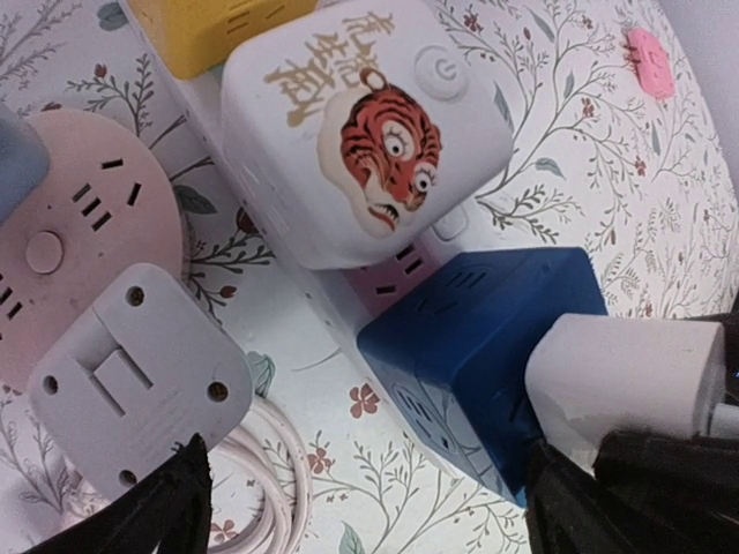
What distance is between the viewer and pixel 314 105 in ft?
0.244

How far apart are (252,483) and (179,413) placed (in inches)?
3.11

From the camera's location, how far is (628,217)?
249 mm

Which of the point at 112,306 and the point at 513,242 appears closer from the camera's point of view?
the point at 112,306

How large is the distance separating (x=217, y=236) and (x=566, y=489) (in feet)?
0.474

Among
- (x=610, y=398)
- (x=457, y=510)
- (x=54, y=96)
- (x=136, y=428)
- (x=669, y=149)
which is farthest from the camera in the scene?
(x=669, y=149)

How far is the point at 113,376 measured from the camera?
93 millimetres

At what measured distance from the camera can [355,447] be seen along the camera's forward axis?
17.0 centimetres

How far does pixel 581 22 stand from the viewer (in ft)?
0.784

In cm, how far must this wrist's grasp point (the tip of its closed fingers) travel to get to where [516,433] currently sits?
4.0

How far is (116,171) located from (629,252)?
1.024 feet

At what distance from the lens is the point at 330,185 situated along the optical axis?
0.076 m

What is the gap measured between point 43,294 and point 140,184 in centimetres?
5.0

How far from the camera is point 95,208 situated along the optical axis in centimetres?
10.7

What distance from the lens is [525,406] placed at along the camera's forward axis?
3.62 inches

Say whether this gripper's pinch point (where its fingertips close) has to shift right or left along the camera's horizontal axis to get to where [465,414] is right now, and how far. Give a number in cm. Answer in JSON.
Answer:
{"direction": "right", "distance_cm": 2.3}

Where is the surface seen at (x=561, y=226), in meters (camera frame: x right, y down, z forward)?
(0.119, -0.028, 0.218)

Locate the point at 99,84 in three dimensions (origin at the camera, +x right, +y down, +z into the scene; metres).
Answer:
(-0.114, -0.080, 0.128)

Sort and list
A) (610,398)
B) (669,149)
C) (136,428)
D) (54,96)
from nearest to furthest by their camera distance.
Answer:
(610,398)
(136,428)
(54,96)
(669,149)

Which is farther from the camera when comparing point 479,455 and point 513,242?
point 513,242

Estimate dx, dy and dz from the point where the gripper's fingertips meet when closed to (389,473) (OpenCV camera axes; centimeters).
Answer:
(1.1, 4.8, 8.3)

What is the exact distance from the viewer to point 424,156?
82mm

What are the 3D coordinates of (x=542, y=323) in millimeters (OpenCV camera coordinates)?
(45, 13, 94)

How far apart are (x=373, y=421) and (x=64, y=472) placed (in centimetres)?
14.6

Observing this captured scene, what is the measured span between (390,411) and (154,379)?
11.3cm

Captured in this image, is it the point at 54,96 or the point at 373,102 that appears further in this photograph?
the point at 54,96

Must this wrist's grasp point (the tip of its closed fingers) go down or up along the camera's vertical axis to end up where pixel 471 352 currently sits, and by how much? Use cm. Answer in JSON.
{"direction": "up", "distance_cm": 3.3}
